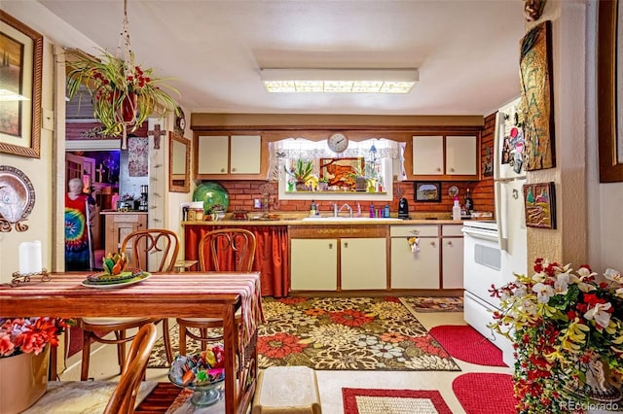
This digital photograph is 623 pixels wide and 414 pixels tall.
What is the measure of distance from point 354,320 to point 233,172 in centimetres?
239

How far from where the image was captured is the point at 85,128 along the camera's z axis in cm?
458

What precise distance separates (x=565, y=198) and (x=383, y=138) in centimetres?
293

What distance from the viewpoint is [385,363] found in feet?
7.14

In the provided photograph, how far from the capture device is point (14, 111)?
5.43ft

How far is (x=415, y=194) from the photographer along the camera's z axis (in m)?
4.27

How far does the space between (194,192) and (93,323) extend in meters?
2.54

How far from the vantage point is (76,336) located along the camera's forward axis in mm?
2646

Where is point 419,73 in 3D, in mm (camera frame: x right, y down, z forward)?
(978, -1217, 2738)

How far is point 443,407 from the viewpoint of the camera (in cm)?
170

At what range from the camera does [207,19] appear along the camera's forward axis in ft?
6.49

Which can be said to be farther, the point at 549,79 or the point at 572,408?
the point at 549,79

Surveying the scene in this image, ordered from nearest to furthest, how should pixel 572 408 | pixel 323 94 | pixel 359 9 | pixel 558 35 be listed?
pixel 572 408 < pixel 558 35 < pixel 359 9 < pixel 323 94

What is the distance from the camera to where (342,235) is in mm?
3697

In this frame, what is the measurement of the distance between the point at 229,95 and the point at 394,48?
1.86 m

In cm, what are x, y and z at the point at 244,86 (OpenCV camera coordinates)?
(-68, -123, 308)

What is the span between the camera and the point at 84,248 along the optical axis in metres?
4.68

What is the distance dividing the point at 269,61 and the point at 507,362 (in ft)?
9.69

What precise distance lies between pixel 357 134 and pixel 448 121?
3.96ft

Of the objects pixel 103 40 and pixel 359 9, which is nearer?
pixel 359 9

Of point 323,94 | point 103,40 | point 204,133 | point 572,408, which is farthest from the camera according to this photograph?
point 204,133

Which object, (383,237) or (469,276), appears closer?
(469,276)

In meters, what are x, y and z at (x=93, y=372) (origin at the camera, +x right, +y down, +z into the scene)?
(-1.50, 1.15, 2.08)
